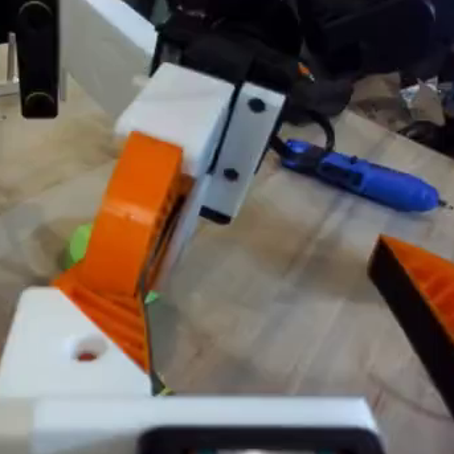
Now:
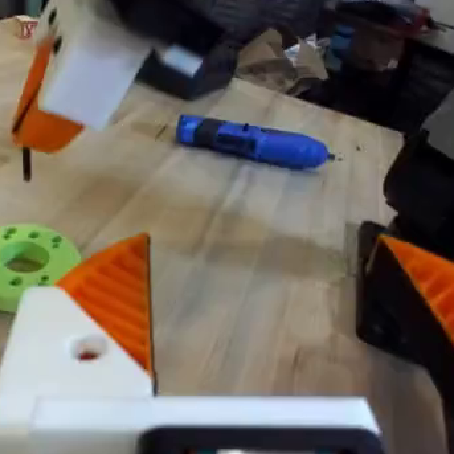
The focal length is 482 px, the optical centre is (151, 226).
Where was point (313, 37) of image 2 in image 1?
[434, 80]
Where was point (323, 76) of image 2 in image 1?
[440, 121]
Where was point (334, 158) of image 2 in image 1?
[444, 205]
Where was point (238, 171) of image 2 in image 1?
[340, 202]
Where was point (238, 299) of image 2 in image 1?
[324, 328]
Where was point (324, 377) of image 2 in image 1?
[406, 425]
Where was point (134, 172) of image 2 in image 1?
hidden
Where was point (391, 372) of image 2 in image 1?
out of view
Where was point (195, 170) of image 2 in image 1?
[294, 194]
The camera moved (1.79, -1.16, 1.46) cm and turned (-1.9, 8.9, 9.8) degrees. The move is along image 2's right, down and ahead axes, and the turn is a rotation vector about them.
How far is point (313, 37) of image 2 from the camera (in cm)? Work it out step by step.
In image 1: (434, 80)
Lens distortion: small
Without the rotation = (434, 80) rotated by (1.9, -8.9, -9.8) degrees = (316, 36)
Parallax in x = 316 − 313 = 3 px, too small to triangulate
Estimated depth ≈ 181.3 cm
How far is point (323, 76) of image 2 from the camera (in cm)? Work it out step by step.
In image 1: (440, 121)
Lens distortion: small
Without the rotation = (440, 121) rotated by (1.9, -8.9, -9.8) degrees = (327, 74)
Parallax in x = 327 − 323 = 4 px, too small to triangulate
Estimated depth ≈ 164.0 cm
